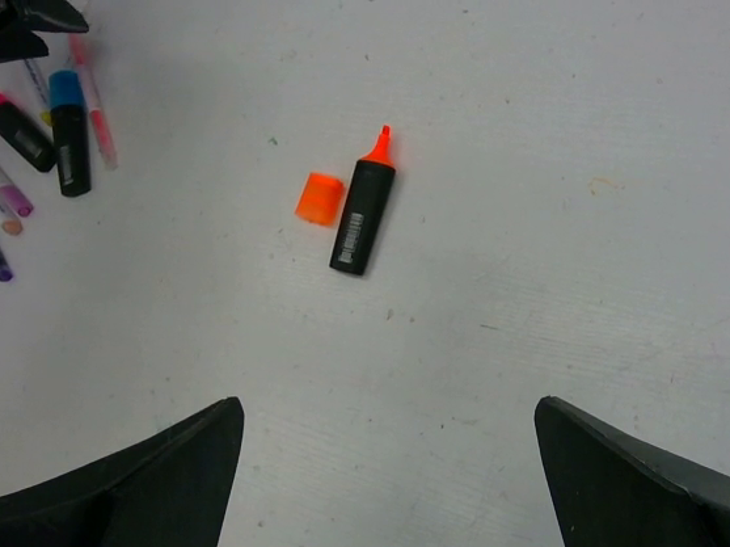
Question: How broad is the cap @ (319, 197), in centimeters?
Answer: Roughly 2.6 centimeters.

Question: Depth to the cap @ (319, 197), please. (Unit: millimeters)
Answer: Roughly 344 millimeters.

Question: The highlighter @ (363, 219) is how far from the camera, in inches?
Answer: Roughly 13.0 inches.

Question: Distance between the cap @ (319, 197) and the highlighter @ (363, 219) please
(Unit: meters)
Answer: Roughly 0.037 meters.

